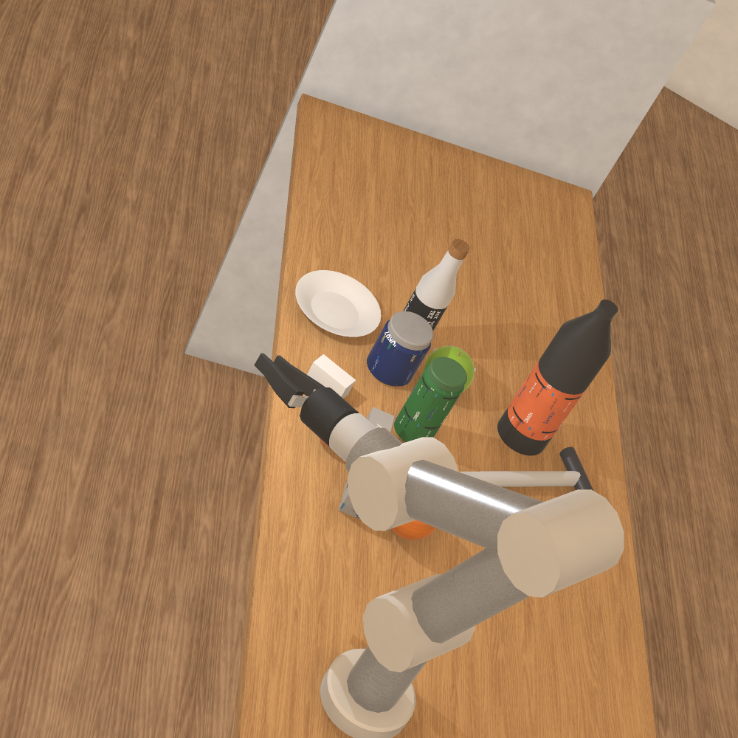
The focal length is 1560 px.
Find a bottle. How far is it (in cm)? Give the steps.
Location: (558, 381)
Edges: (538, 360), (584, 390)
Apparent size = sqrt((584 - 538)^2 + (390 - 360)^2) = 55 px
Actual size ≈ 8.6 cm
Depth = focal length * actual size / apparent size = 1560 * 8.6 / 55 = 243.9 cm
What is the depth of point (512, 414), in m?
2.53
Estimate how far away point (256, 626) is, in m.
2.12
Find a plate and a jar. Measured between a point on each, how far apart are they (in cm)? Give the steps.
Plate: at (338, 303), depth ≈ 262.8 cm
Jar: at (431, 399), depth ≈ 239.4 cm
Offset in the image plane ≈ 21.5 cm
Depth offset = 262.8 - 239.4 = 23.4 cm
Total distance = sqrt(offset in the image plane^2 + depth offset^2) = sqrt(21.5^2 + 23.4^2) = 31.8 cm
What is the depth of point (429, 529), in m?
2.30
